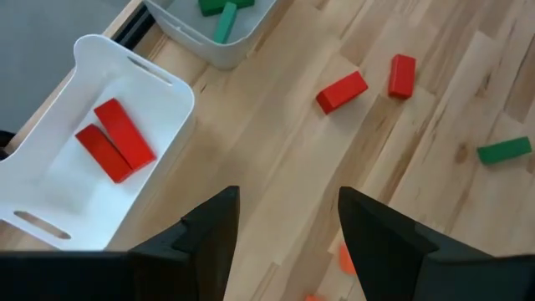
Q1. If this photo were cropped to just its right half, would most of the white bin at (58, 187) survive the crop?
A1. no

Q2. Sliding the white bin at (58, 187) straight sideways out of the frame, which way is the shorter trip, right or left?
A2. left

